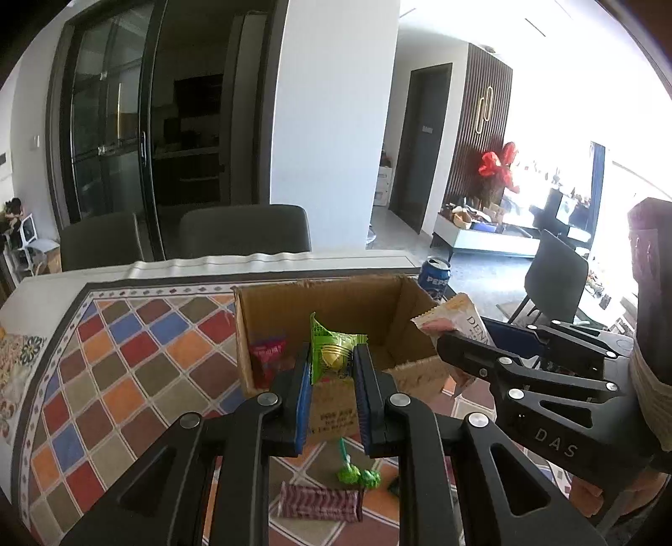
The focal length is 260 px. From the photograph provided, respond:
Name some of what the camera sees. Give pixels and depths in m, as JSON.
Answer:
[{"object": "maroon striped packet", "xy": [319, 502], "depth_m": 0.212}, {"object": "open cardboard box", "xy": [403, 307], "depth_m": 0.363}, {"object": "red packet", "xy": [267, 357], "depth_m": 0.327}, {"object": "green snack packet", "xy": [334, 355], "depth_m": 0.114}]

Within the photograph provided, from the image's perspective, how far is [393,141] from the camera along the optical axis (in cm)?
315.8

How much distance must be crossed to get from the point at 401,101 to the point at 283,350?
3687mm

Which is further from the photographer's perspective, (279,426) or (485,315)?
(485,315)

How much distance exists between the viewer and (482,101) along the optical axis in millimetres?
1685

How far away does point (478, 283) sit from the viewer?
83.26 inches

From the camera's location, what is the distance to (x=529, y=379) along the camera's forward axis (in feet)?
0.278

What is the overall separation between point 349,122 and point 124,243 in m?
1.155

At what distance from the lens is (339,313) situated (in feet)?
1.145

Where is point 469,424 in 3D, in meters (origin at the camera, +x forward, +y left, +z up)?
(0.061, -0.041, -0.041)

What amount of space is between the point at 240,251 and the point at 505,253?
2.868 metres

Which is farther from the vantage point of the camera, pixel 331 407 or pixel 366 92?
pixel 366 92

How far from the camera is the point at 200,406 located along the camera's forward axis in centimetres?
29.8

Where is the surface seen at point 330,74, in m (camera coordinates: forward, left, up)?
(0.965, 0.010, 1.045)

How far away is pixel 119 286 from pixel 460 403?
758mm

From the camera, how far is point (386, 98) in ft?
3.587

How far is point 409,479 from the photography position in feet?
0.151

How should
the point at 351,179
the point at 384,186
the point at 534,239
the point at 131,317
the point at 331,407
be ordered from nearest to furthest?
the point at 331,407
the point at 131,317
the point at 351,179
the point at 534,239
the point at 384,186
